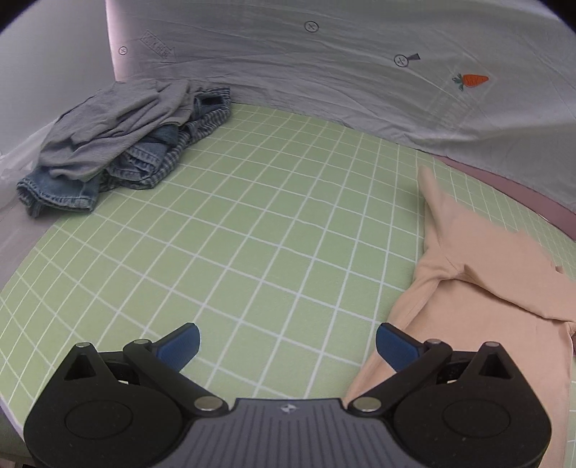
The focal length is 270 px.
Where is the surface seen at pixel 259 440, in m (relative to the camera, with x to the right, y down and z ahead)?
(-0.006, 0.039, 0.049)

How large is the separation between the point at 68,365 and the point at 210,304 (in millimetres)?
176

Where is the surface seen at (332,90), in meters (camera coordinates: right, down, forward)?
(0.097, -0.359, 0.474)

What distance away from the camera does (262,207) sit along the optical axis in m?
0.323

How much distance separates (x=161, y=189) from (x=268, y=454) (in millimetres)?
366

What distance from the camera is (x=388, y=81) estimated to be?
0.410 meters

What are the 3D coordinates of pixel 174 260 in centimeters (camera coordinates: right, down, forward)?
(-11.8, -0.1, 26.7)

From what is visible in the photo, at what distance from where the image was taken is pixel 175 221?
0.301 metres

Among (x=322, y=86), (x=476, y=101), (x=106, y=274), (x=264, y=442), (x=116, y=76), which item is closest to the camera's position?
(x=264, y=442)

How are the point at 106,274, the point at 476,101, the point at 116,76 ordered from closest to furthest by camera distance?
1. the point at 106,274
2. the point at 476,101
3. the point at 116,76

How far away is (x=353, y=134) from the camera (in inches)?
18.85

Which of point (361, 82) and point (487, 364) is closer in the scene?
point (487, 364)

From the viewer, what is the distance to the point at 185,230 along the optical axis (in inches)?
11.52

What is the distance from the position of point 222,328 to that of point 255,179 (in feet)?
0.712

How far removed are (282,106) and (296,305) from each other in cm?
46.9

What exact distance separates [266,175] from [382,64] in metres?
0.334

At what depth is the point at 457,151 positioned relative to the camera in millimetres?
437

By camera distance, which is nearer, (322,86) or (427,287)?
(427,287)

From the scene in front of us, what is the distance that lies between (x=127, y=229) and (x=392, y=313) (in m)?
0.315

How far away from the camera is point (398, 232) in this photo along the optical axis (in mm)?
318

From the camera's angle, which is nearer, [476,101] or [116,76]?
[476,101]

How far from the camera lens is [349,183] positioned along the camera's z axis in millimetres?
370

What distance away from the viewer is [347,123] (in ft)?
1.620
